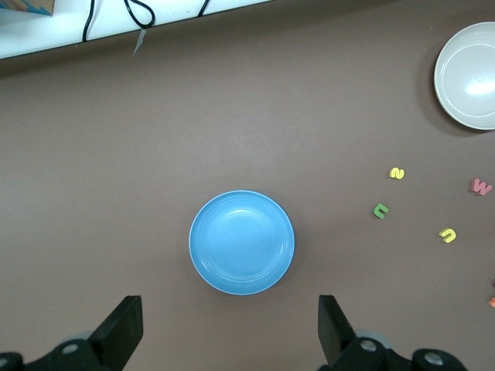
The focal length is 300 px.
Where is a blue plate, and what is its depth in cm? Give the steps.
Pixel: (241, 236)
Edges: (189, 242), (294, 242)
Size in the image = 294 − 189 = 105 px
Real size ≈ 19.6 cm
Distance = focal length × real size / size in the image = 300 × 19.6 / 105 = 56.0 cm
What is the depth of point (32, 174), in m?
0.582
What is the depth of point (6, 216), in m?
0.583
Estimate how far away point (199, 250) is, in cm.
57.1
